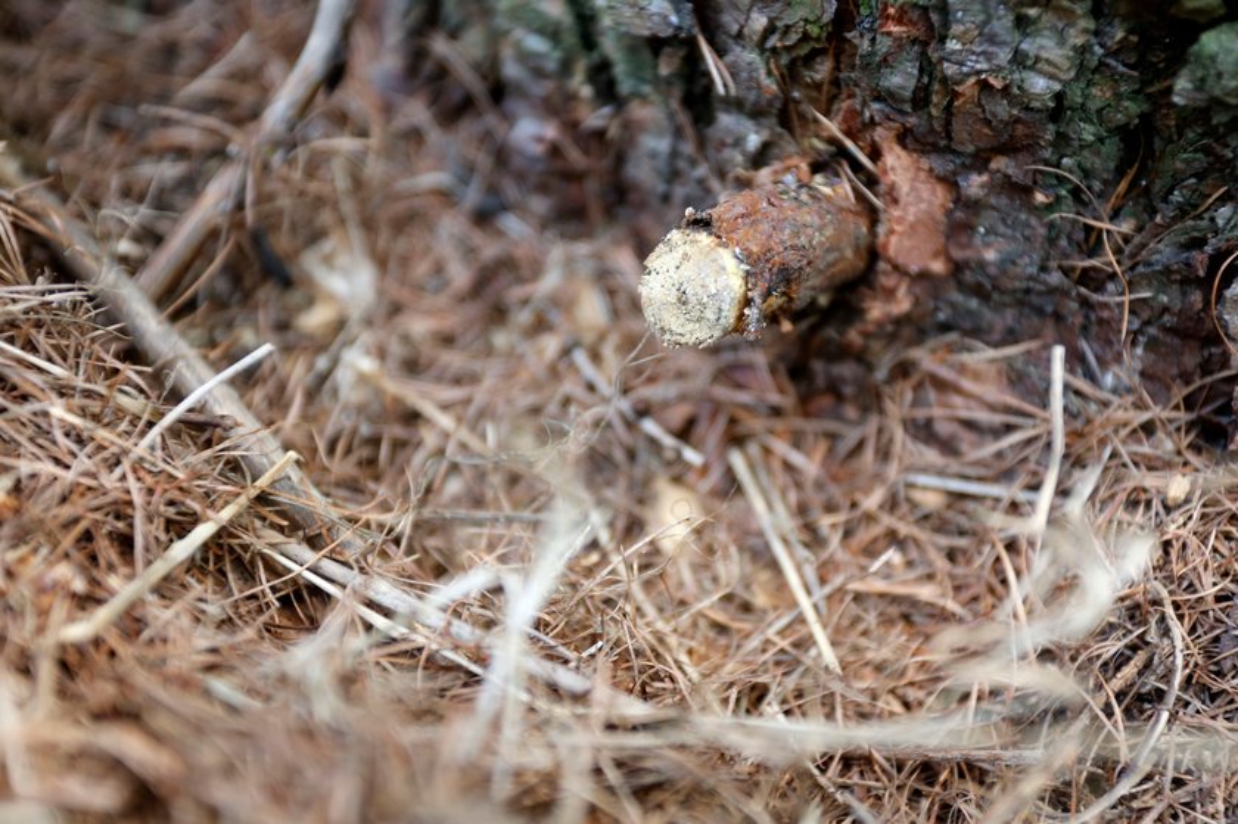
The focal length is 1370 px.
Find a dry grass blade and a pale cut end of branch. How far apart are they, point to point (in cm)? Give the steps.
Dry grass blade: at (170, 559), depth ≈ 29.3 cm
Pale cut end of branch: at (693, 289), depth ≈ 31.8 cm
Difference in the image plane ≈ 12.8 cm
Depth difference = 31.8 - 29.3 = 2.5 cm
Distance = sqrt(difference in the image plane^2 + depth difference^2) = sqrt(12.8^2 + 2.5^2) = 13.0 cm
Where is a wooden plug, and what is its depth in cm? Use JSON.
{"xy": [755, 261], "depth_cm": 32.1}
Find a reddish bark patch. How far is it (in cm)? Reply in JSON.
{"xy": [913, 213], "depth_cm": 34.6}
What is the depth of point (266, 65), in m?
0.428
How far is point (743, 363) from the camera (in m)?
0.386
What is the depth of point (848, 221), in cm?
34.2
